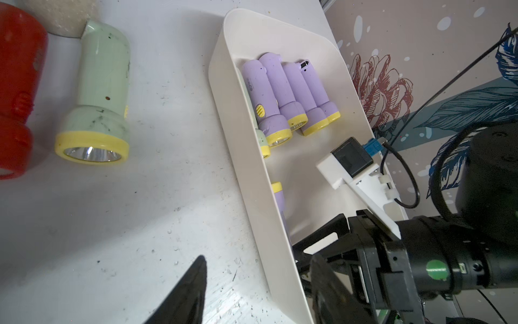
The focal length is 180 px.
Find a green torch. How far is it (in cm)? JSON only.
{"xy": [92, 136], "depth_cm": 13.4}
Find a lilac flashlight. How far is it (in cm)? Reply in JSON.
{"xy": [292, 110], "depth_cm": 27.2}
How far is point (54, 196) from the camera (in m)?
0.147
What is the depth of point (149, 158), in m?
0.192
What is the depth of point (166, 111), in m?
0.213
